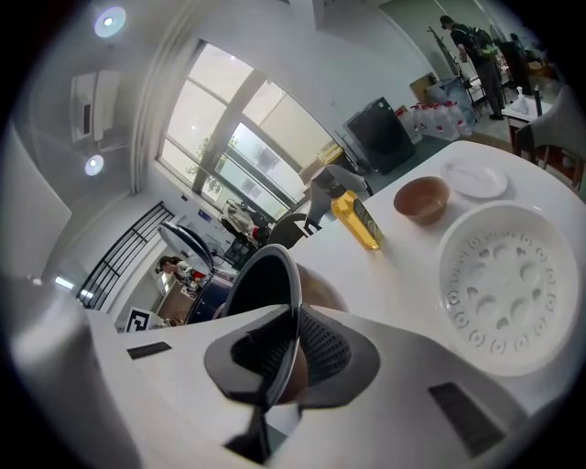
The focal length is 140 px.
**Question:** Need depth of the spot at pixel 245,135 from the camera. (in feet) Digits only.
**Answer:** 10.7

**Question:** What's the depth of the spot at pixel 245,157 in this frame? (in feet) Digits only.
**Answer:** 12.2

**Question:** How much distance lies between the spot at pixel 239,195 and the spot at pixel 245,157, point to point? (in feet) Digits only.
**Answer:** 4.4

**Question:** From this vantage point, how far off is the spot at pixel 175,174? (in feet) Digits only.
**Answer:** 14.0

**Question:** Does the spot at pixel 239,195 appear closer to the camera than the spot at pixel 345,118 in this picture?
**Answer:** no

